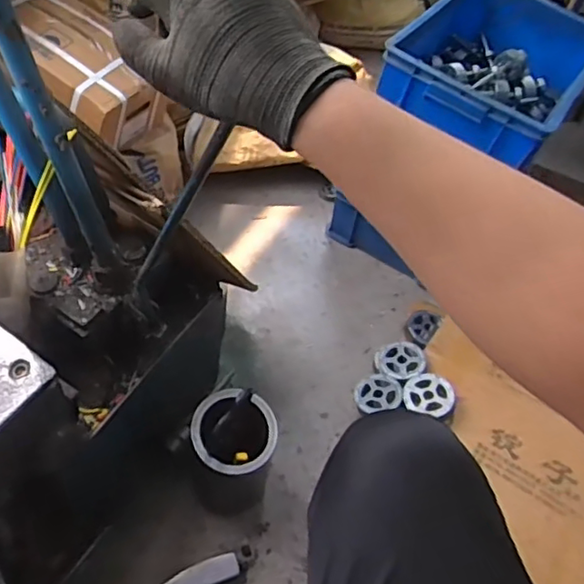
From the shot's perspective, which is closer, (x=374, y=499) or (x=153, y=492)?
(x=374, y=499)

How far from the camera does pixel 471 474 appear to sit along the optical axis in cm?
57.6

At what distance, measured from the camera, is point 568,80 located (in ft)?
3.713

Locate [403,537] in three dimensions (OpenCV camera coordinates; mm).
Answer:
(84, 188, 511)

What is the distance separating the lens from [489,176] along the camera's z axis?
1.071 feet

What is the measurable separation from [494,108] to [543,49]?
13.04 inches

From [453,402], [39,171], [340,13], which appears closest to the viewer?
[39,171]

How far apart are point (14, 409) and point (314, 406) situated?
24.25 inches

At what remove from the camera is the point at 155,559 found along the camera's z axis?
35.30 inches

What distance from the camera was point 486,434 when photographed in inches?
40.68

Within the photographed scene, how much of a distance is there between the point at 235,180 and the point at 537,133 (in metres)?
0.661

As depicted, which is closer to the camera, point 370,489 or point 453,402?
point 370,489

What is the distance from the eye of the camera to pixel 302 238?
1.317 metres

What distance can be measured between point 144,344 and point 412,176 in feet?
2.010

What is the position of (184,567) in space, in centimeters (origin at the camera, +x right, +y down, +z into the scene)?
(-15.7, 38.6, 90.6)

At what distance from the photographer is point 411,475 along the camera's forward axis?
0.523 m

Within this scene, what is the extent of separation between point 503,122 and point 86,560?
2.922 feet

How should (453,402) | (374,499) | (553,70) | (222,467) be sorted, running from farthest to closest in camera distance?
(553,70), (453,402), (222,467), (374,499)

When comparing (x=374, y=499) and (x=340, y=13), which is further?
(x=340, y=13)

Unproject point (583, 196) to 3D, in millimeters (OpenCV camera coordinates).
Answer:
(636, -218, 1373)

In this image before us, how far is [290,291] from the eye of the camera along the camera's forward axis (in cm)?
123.8

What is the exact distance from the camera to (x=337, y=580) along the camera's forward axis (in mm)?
531

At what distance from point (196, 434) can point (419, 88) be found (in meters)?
0.645
